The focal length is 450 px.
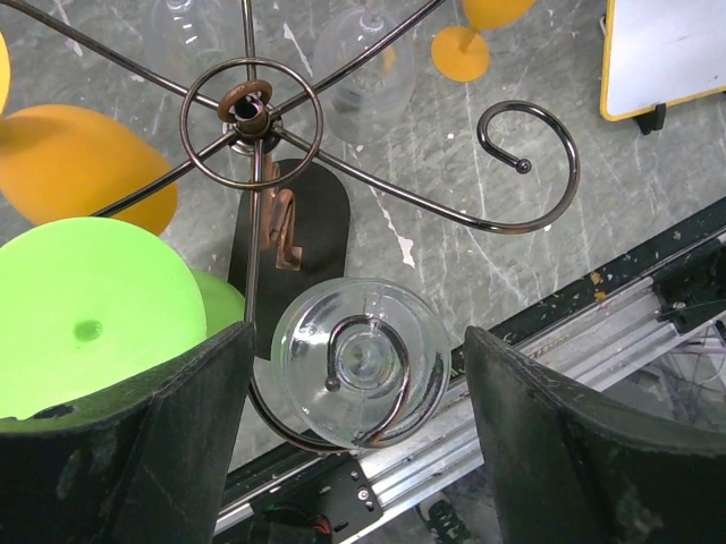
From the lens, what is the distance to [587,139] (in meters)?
0.554

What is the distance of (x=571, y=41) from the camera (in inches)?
22.42

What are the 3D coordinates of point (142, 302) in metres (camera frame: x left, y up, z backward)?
(0.071, -0.009, -0.143)

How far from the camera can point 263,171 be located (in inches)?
7.06

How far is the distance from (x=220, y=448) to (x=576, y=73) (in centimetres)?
62.5

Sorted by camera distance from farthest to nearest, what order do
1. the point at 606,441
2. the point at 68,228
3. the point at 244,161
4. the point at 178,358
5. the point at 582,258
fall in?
the point at 582,258 → the point at 244,161 → the point at 68,228 → the point at 178,358 → the point at 606,441

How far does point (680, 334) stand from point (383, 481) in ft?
1.305

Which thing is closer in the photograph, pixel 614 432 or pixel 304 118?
pixel 614 432

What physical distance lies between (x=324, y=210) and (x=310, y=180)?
36 millimetres

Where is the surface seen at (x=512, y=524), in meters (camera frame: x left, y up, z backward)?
(-0.036, -0.060, -0.105)

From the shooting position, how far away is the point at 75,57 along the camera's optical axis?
487mm

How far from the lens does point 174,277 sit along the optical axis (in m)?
0.144

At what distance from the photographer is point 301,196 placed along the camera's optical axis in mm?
482

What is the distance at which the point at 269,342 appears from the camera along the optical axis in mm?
459

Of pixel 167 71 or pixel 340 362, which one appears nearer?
pixel 340 362

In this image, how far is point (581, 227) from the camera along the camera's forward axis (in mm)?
538

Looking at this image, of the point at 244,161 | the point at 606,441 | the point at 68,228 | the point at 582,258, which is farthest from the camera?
the point at 582,258

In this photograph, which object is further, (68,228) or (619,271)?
(619,271)

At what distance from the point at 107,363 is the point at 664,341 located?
0.598 metres

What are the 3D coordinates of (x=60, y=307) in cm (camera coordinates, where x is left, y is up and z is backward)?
(9.5, -1.0, -13.9)

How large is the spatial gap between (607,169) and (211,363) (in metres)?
0.582

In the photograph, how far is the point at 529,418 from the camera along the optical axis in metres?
0.096

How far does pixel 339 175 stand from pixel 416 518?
390 mm
